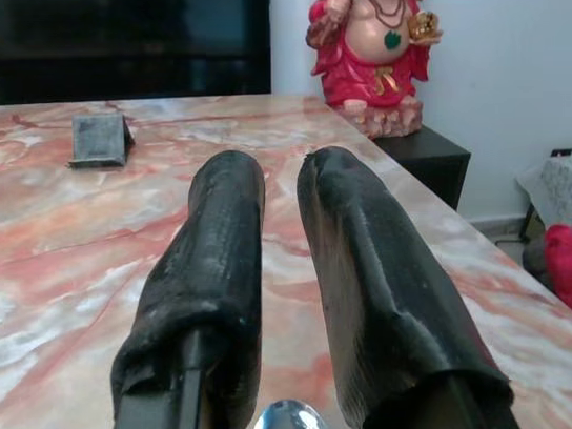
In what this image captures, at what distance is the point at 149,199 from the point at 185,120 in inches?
10.81

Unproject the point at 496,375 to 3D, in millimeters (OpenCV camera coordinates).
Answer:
(35, 27, 69)

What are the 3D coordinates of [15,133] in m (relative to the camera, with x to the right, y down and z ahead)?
(-0.394, -0.119, 0.597)

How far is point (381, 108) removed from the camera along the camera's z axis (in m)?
1.083

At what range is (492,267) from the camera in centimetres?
33.6

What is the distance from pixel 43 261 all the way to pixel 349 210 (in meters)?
0.329

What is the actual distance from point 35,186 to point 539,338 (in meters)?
0.480

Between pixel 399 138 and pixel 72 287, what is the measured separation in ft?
3.111

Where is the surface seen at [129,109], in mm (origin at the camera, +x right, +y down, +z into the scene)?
(-267, -179, 712)

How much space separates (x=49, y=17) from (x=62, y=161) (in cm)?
61.7

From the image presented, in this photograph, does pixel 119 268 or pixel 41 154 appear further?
pixel 41 154

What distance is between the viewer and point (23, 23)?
92.0cm

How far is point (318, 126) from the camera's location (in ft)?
2.145

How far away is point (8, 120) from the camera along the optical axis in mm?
651

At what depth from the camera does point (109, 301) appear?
291 millimetres

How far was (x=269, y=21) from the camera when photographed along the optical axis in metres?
1.047

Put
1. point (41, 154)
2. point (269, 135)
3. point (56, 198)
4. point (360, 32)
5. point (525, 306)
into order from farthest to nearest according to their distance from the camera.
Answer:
point (360, 32) > point (269, 135) > point (41, 154) > point (56, 198) > point (525, 306)

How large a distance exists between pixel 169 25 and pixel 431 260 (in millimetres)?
1069

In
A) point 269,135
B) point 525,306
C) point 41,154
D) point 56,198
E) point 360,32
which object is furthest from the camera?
point 360,32

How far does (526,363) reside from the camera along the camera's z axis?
25.2 cm

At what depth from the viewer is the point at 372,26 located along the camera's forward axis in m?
1.016

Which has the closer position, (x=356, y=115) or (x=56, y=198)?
(x=56, y=198)
